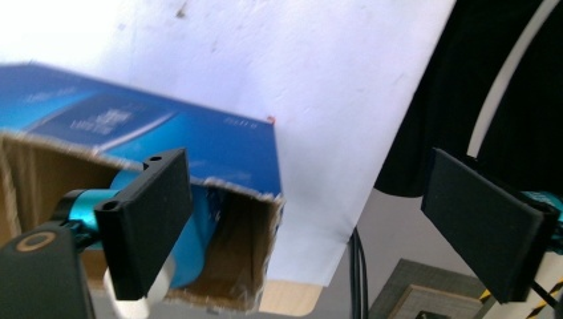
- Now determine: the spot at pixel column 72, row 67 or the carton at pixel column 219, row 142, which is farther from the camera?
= spot at pixel column 72, row 67
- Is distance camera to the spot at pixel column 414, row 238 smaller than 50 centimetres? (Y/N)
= N.
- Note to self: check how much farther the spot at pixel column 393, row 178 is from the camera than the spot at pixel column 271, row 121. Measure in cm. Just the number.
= 10.6
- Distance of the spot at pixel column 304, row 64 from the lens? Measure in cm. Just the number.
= 29.7
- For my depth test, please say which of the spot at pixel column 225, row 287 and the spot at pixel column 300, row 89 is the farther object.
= spot at pixel column 300, row 89
